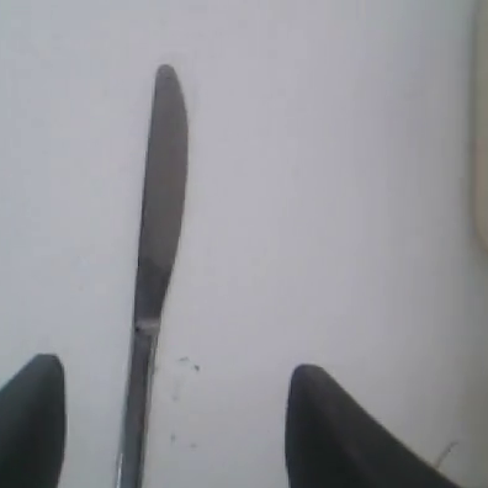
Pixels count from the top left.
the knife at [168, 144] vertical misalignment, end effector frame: up 3.5cm
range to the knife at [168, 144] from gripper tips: 14.2cm
